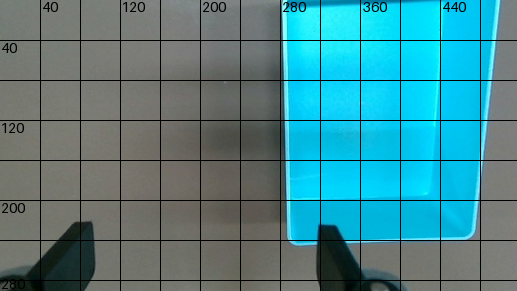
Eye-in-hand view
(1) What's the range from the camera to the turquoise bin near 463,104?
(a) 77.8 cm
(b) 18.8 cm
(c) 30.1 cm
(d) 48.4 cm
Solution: d
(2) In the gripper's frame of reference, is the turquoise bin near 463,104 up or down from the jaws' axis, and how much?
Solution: 1.1 cm up
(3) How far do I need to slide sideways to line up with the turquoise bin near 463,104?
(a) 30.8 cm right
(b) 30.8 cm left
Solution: a
